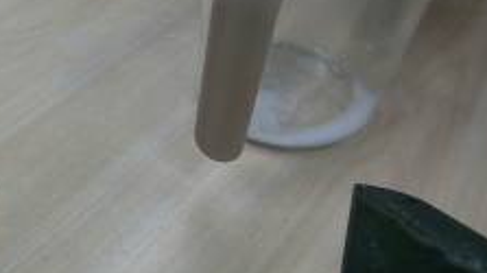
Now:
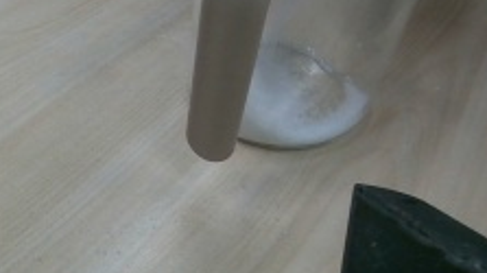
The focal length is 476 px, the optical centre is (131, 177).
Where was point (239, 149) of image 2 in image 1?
[247, 149]
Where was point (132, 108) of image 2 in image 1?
[139, 107]
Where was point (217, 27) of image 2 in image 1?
[227, 26]
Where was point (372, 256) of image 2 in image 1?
on the gripper
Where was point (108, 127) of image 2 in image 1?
[114, 126]
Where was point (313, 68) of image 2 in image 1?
[321, 69]
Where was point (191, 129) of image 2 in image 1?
[199, 129]
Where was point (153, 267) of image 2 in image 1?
[160, 267]
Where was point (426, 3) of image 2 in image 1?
[436, 4]
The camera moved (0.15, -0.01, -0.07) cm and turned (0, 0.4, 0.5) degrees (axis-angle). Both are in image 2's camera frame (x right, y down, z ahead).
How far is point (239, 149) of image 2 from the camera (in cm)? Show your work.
Match in image 1: (247, 149)
Lens distortion: small
Corrected for the turn = (247, 149) rotated by (0, -0.4, -0.5) degrees = (243, 148)
Disparity in x = 243 - 239 = 4 px, too small to triangulate
Estimated depth: about 19.5 cm
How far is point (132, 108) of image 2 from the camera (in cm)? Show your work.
Match in image 1: (139, 107)
Lens distortion: small
Corrected for the turn = (139, 107) rotated by (0, -0.4, -0.5) degrees = (135, 107)
Disparity in x = 135 - 132 = 3 px, too small to triangulate
Estimated depth: about 21.4 cm
